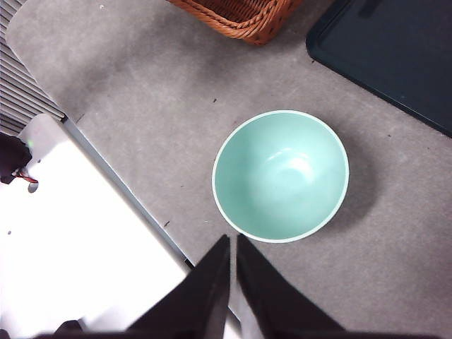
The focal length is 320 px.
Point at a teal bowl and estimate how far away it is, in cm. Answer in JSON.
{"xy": [280, 176], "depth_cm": 33.1}
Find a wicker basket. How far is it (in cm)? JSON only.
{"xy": [255, 21], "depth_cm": 32.6}
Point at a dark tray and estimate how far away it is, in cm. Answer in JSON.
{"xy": [388, 45], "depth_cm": 33.0}
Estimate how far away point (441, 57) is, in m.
0.308
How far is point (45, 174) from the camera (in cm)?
45.5
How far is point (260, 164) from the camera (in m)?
0.334
